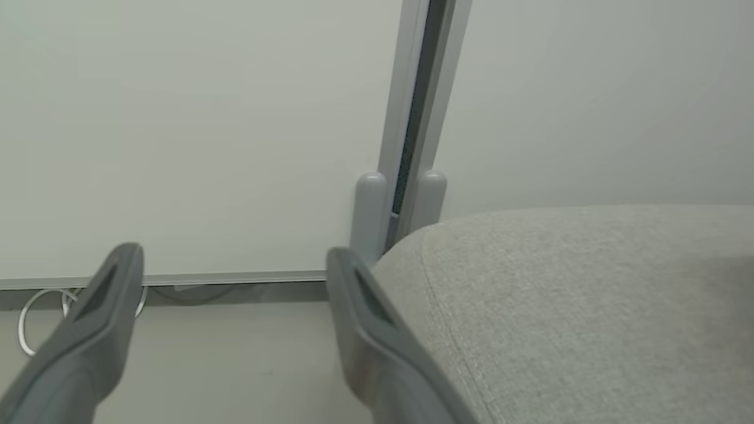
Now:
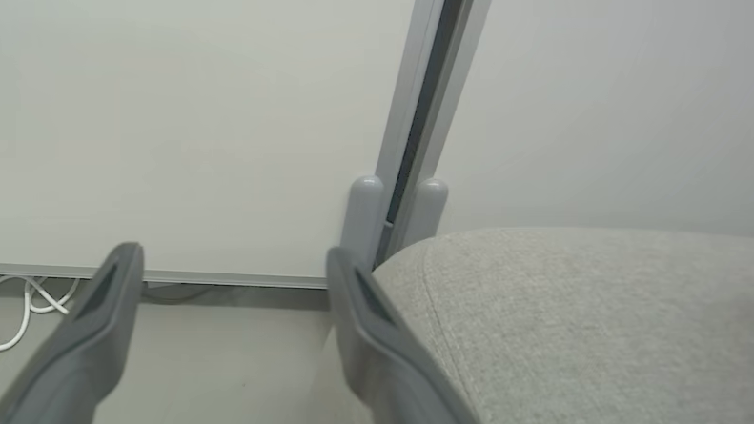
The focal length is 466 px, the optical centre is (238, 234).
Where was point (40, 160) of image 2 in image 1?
[71, 182]
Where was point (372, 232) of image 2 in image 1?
[379, 223]
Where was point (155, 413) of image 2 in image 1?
[193, 404]
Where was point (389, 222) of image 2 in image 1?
[395, 213]
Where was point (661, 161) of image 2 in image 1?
[646, 136]
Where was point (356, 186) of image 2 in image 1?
[361, 182]
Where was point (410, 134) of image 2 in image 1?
[407, 131]
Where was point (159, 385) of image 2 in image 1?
[194, 379]
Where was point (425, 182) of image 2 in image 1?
[425, 174]
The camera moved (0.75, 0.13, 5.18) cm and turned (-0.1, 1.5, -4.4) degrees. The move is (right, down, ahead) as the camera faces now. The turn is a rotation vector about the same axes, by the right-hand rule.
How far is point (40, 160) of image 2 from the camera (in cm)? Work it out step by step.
Match in image 1: (71, 182)
Lens distortion: small
Without the rotation = (71, 182) rotated by (0.1, -1.5, 4.4) degrees = (62, 167)
Parallax in x = 62 - 40 = 22 px
Pixels from centre = 62 - 238 = -176 px
Depth = (focal length × move right - pixels from centre × move ahead) / parallax = (466 × 0.75 - (-176) × 5.18) / 22 = (349.5 - (-911.68)) / 22 = 1261.18 / 22 = 57.3 cm
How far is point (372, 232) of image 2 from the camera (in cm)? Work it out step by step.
Match in image 1: (379, 223)
Lens distortion: small
Without the rotation = (379, 223) rotated by (0.1, -1.5, 4.4) degrees = (366, 233)
Parallax in x = 366 - 372 = -6 px, too small to triangulate
Depth by eye ≈ 62.2 cm
